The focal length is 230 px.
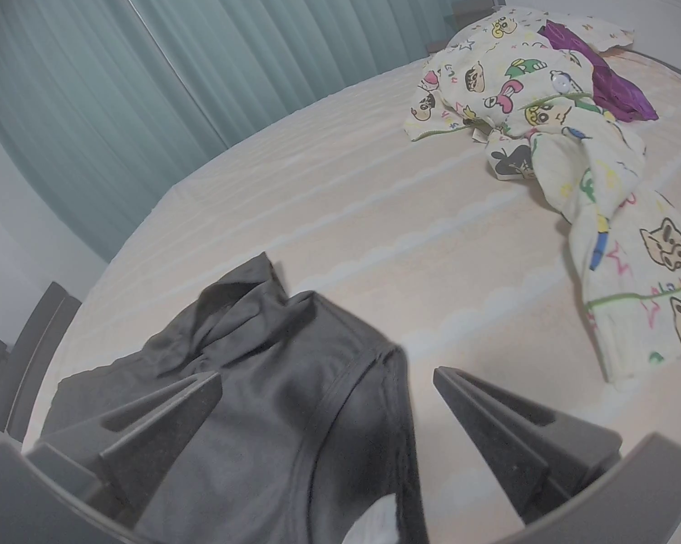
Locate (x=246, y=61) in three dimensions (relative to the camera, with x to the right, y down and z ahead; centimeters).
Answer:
(-47.7, -110.6, 89.6)

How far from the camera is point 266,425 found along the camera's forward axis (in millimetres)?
116

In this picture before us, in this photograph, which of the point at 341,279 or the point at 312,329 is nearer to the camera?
the point at 312,329

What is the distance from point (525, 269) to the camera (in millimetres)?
129

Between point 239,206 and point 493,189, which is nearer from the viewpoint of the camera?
point 493,189

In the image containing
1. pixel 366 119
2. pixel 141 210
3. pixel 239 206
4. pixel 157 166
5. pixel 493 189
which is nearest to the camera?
pixel 493 189

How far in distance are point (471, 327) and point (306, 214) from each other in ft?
0.670

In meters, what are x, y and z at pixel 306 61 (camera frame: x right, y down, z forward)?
(-0.160, -1.119, 0.969)

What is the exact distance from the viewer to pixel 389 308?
0.152m

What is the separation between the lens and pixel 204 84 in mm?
919

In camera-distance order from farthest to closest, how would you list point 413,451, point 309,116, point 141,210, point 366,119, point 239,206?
point 141,210, point 309,116, point 366,119, point 239,206, point 413,451

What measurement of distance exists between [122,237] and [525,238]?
7.827 ft

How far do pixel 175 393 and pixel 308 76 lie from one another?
4.824ft

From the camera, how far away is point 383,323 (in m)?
0.146

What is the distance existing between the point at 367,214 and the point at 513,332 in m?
0.157

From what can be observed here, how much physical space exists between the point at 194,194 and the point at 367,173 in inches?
23.54

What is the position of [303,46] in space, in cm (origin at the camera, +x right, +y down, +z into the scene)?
(-16.9, -117.9, 90.7)

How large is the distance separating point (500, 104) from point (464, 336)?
0.212 m

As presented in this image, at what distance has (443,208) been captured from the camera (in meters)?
0.189

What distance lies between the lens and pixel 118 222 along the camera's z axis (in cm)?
138.2

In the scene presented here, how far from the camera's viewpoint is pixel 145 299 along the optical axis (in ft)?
0.973

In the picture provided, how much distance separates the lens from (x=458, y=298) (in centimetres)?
13.7

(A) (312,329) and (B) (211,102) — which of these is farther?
(B) (211,102)
